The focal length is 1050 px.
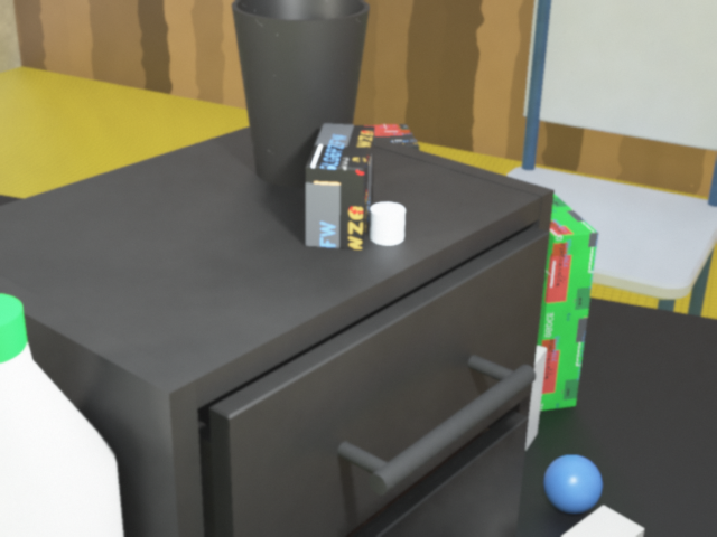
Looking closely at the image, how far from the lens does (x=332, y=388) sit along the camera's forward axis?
486 millimetres

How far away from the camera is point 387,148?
684mm

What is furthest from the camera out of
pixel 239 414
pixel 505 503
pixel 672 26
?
pixel 672 26

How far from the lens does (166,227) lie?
22.20 inches

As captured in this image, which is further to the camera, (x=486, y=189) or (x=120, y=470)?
(x=486, y=189)

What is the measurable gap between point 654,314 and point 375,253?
60.1 cm

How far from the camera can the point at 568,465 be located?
765mm

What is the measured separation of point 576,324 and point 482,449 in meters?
0.266

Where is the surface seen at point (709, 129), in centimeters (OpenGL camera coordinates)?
(66.3, 26.3, -197.7)

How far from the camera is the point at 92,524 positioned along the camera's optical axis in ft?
1.370

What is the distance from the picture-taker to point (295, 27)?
567mm

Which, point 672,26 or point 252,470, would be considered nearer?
point 252,470

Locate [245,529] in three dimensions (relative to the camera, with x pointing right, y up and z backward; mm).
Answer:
(-50, -116, -467)

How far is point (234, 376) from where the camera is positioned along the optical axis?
44.7cm

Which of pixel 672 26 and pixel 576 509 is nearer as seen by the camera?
pixel 576 509

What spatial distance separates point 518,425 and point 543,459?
194 mm

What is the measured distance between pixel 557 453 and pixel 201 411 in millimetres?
341

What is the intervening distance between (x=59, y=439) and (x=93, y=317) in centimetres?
7.7

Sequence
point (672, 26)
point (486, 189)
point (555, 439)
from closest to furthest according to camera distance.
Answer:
point (486, 189), point (555, 439), point (672, 26)

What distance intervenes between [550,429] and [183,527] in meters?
0.489

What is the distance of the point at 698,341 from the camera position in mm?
1016

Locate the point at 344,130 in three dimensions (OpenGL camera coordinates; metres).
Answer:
(-0.008, 0.076, -0.576)

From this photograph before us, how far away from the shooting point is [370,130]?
0.577 meters
